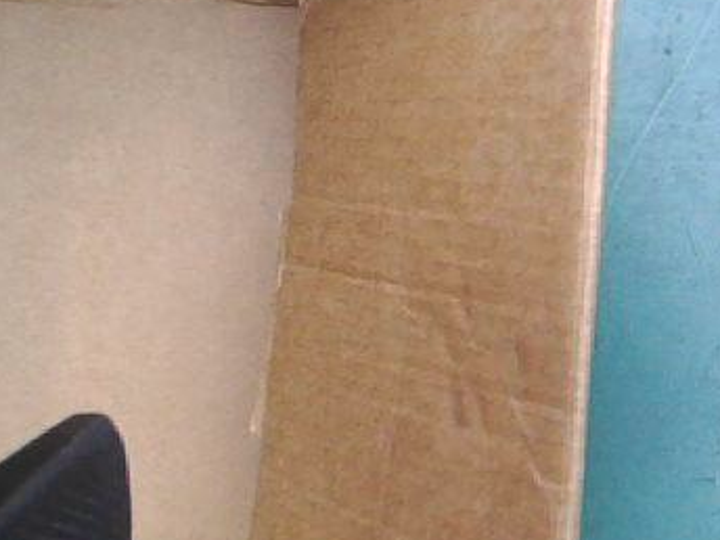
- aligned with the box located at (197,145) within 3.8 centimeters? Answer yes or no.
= No.
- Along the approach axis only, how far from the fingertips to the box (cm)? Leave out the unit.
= 18.9
